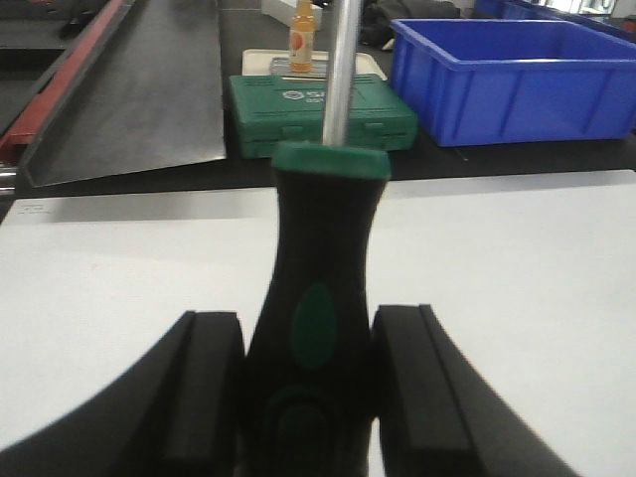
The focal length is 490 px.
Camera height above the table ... 0.447 metres
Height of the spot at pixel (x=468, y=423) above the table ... 0.382 metres
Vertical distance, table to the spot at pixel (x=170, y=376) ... 0.375 metres
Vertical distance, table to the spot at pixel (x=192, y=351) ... 0.371 metres
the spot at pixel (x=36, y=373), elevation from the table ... 0.000 metres
